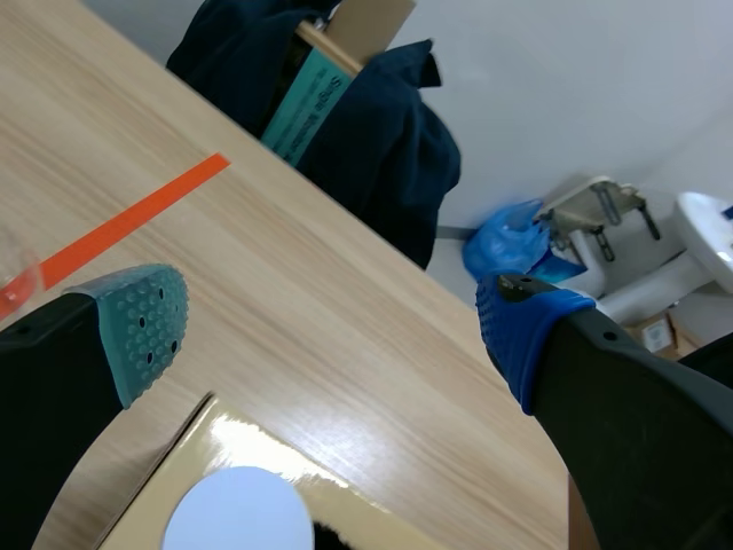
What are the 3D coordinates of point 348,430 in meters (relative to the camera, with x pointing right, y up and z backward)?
(-0.022, -0.141, -0.400)

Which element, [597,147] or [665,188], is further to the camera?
[665,188]

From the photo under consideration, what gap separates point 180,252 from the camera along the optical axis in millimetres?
407

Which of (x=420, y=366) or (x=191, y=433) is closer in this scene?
(x=191, y=433)

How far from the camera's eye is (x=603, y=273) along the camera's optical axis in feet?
7.276

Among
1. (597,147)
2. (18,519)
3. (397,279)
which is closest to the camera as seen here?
(18,519)

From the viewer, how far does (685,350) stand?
5.906ft

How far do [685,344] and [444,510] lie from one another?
1.881 meters

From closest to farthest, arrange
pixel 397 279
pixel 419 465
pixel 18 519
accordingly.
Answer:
1. pixel 18 519
2. pixel 419 465
3. pixel 397 279

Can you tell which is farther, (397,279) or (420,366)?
(397,279)

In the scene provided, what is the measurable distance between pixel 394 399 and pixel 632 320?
80.31 inches

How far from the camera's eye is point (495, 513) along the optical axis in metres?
0.433

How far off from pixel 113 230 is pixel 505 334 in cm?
37.8

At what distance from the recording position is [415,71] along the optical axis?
618 mm

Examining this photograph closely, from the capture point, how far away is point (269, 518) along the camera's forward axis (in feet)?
0.744

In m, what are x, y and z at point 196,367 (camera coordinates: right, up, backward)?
(-0.142, -0.076, -0.358)

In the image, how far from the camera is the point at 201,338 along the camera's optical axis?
14.67 inches

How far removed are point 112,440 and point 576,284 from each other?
220.2cm

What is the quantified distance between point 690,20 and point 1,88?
5.453ft

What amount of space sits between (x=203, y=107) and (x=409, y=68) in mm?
274

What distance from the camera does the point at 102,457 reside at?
29.2 centimetres

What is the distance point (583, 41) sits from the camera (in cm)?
125.0

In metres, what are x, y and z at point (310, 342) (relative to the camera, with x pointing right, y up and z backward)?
(-0.060, -0.066, -0.429)
